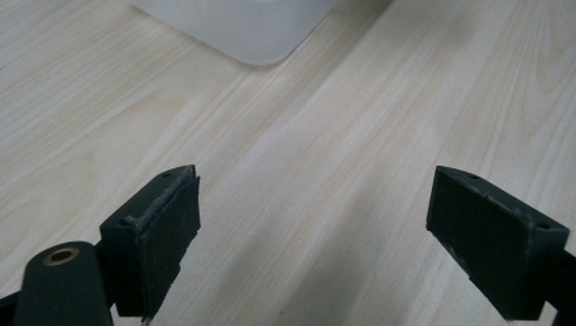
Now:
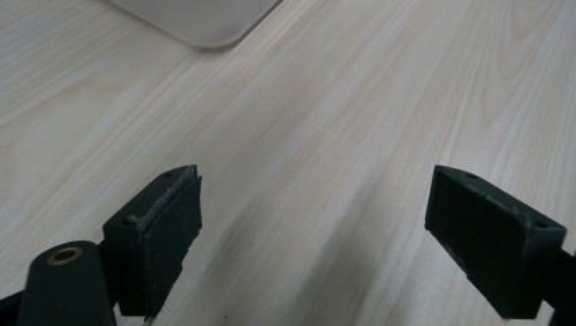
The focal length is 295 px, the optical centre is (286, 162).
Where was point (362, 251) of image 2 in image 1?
[405, 257]
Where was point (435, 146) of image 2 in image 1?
[474, 158]
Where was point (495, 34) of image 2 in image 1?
[533, 48]
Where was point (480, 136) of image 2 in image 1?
[519, 149]
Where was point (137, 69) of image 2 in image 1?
[195, 86]
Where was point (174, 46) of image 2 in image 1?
[226, 64]
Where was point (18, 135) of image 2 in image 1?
[97, 144]
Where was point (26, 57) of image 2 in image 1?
[101, 76]
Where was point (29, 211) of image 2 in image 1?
[108, 211]
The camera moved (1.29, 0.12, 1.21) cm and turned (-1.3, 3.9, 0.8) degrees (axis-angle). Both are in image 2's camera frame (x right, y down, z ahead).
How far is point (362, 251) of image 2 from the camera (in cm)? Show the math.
In image 1: (405, 257)
Lens distortion: small
Corrected for the turn = (405, 257) rotated by (1.3, -3.9, -0.8) degrees = (383, 246)
Disparity in x = 383 - 362 = 21 px
Pixels from centre = 383 - 286 = 97 px
Depth = (focal length × move right - pixels from centre × move ahead) / disparity = (295 × 1.29 - 97 × 1.21) / 21 = (380.55 - 117.37) / 21 = 263.18 / 21 = 12.5 cm
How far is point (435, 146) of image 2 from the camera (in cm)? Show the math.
In image 1: (474, 158)
Lens distortion: small
Corrected for the turn = (474, 158) rotated by (1.3, -3.9, -0.8) degrees = (447, 149)
Disparity in x = 447 - 435 = 12 px
Pixels from centre = 447 - 286 = 161 px
Depth = (focal length × move right - pixels from centre × move ahead) / disparity = (295 × 1.29 - 161 × 1.21) / 12 = (380.55 - 194.81) / 12 = 185.74 / 12 = 15.5 cm
